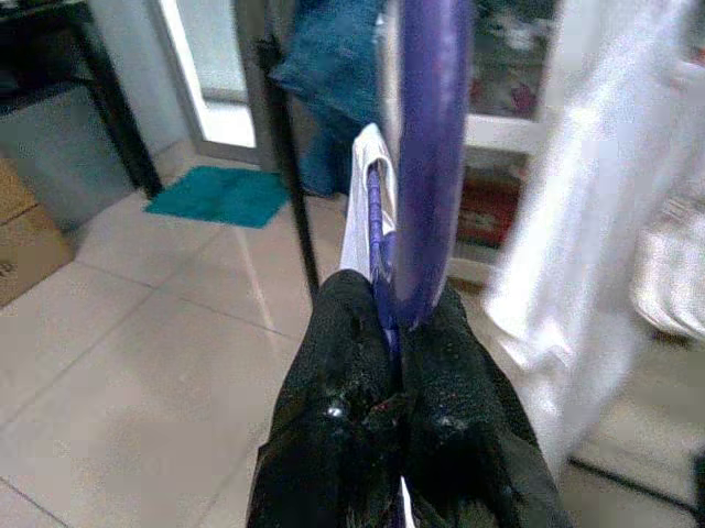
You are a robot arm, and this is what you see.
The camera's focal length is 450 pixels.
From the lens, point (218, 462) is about 843 mm away.
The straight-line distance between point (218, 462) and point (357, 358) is 904 mm.
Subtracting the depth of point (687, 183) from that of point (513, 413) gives -315 mm.
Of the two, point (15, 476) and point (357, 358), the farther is point (15, 476).
